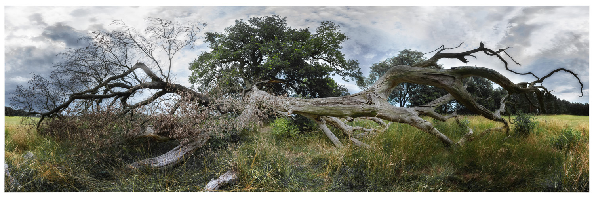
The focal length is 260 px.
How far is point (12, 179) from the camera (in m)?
3.797
